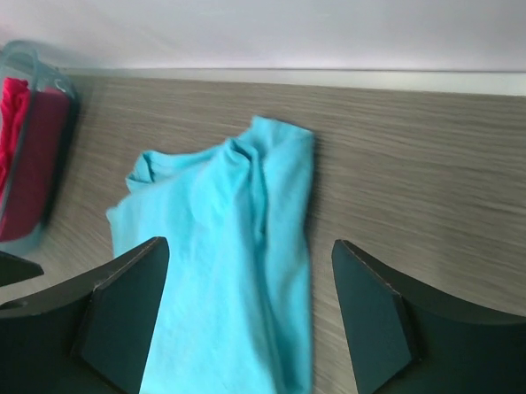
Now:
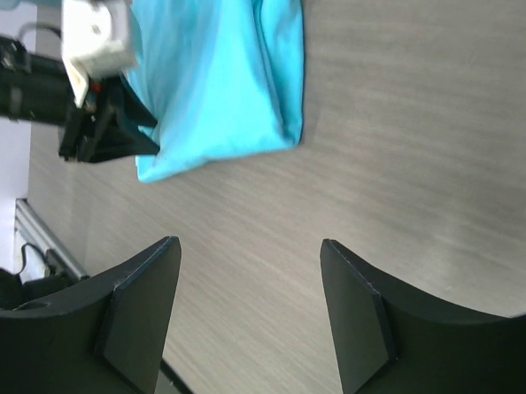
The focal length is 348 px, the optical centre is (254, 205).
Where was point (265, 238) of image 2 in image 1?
out of view
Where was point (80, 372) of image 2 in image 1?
on the gripper
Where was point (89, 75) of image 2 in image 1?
out of view
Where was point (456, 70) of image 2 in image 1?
out of view
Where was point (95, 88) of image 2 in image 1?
out of view
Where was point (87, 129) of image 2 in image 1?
out of view
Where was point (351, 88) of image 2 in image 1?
out of view
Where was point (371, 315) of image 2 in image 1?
on the gripper
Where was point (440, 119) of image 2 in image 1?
out of view
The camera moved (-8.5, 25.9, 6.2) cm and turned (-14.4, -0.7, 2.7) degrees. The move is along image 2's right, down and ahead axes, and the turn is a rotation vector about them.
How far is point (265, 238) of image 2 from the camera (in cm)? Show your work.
Same point in image 1: out of view, so can't triangulate
Depth ≈ 31.1 cm
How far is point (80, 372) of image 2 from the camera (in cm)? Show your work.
Same point in image 1: it moves with the camera, so can't triangulate
Depth ≈ 6.7 cm
